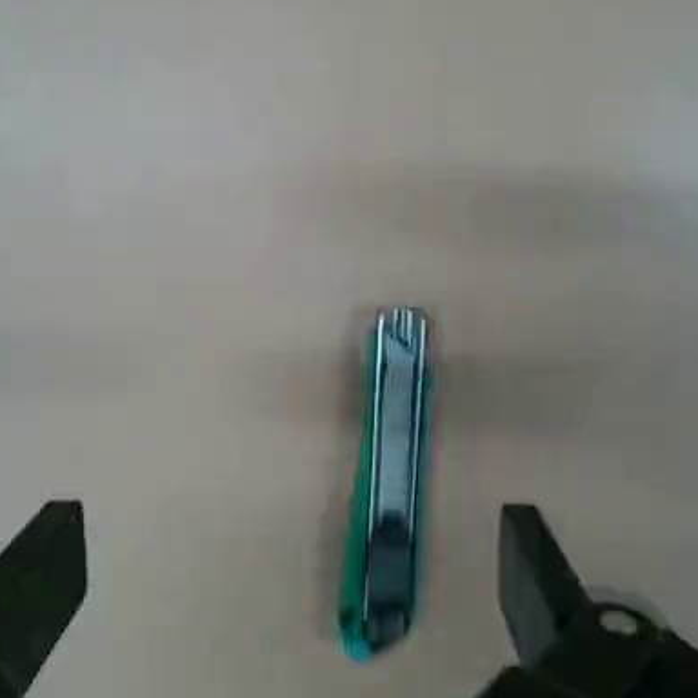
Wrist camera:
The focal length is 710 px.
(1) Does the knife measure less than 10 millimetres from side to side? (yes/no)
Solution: No.
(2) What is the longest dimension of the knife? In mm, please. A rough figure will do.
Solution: 171
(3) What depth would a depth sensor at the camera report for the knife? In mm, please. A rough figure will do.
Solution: 324
